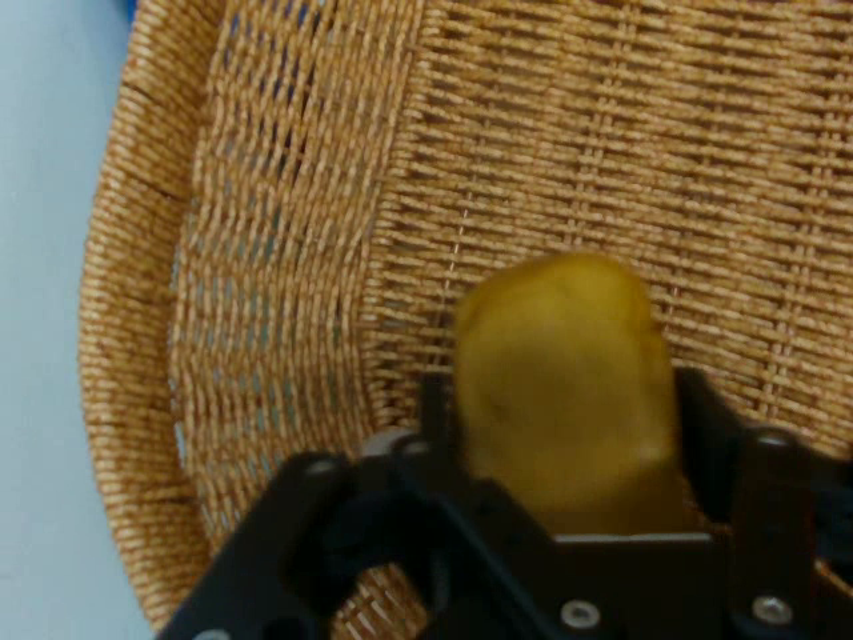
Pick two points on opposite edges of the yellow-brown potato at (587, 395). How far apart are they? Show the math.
Real span ≈ 4.6 cm
Edges: (459, 406), (673, 388)
Span in the image = sqrt((673 - 459)^2 + (406 - 388)^2) = 215 px
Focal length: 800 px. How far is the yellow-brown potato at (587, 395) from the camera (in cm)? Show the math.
Depth = focal length * real span / span in the image = 800 * 4.6 / 215 = 17.1 cm
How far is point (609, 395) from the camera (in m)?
0.168
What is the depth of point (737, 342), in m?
0.212
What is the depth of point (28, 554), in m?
0.288
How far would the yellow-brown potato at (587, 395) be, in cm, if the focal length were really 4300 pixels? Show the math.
Depth = focal length * real span / span in the image = 4300 * 4.6 / 215 = 92.0 cm
